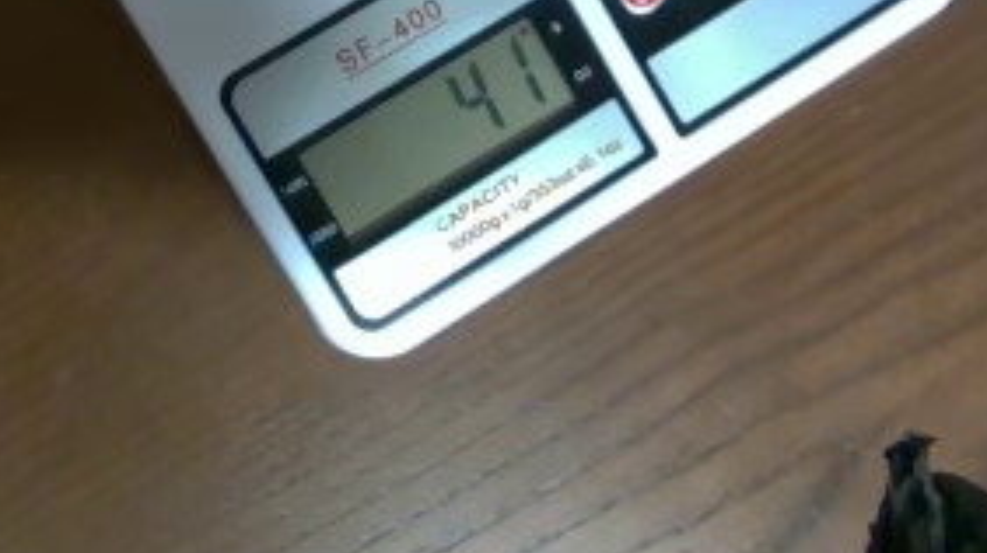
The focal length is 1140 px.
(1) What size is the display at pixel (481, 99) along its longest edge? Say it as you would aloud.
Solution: two inches
